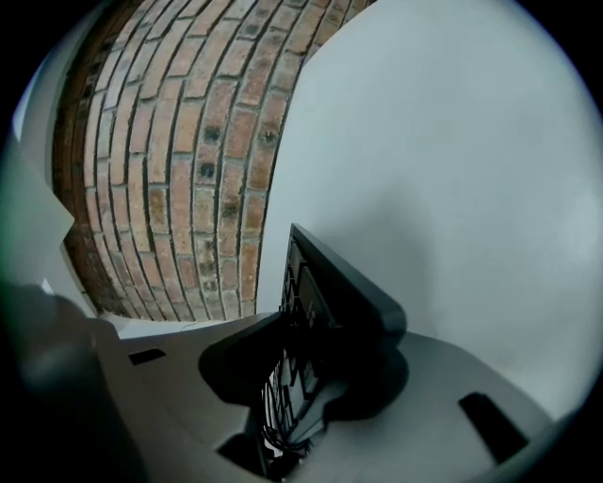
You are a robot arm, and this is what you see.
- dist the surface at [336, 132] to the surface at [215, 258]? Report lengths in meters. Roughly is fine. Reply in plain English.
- Around 0.40 metres, point to point.
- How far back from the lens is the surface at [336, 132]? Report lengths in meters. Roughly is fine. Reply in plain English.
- Roughly 0.13 metres.
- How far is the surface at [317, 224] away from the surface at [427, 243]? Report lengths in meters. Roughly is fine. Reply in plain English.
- Roughly 0.12 metres.
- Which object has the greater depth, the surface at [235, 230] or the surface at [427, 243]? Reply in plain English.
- I think the surface at [235, 230].
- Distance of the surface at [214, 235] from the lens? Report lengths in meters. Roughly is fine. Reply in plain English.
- About 0.34 metres.
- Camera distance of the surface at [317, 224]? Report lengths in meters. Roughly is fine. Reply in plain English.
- About 0.17 metres.
